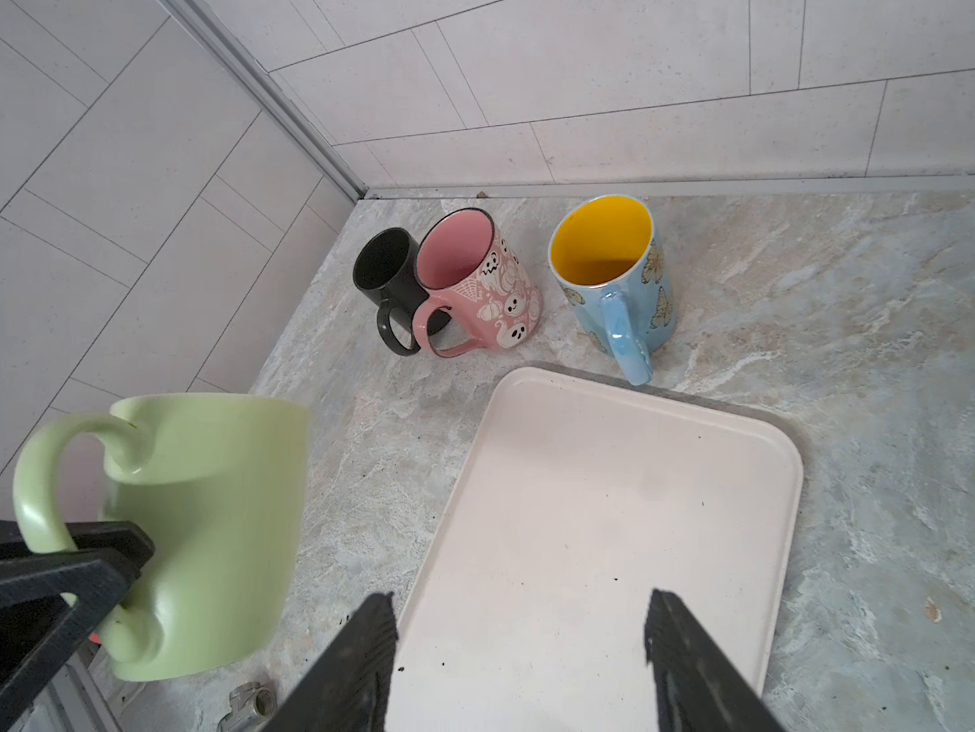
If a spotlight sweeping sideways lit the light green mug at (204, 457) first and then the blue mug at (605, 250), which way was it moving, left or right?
right
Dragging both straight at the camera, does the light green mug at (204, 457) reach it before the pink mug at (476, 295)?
yes
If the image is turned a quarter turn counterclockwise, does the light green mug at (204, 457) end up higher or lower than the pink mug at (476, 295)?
lower
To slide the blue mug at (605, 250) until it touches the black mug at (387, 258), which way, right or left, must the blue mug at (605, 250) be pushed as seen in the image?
left
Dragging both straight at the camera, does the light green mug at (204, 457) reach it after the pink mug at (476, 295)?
no
